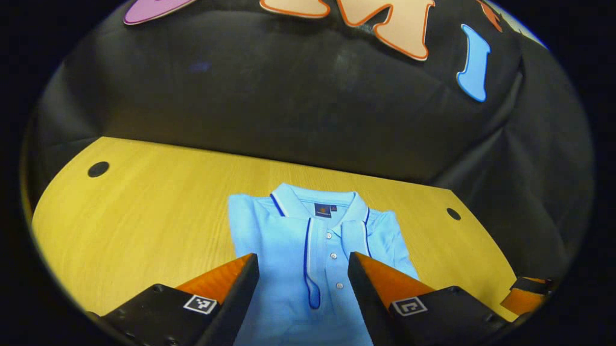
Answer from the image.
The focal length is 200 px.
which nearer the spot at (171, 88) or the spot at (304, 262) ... The spot at (304, 262)
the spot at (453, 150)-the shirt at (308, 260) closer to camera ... The shirt at (308, 260)
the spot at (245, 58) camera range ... 23.9 cm
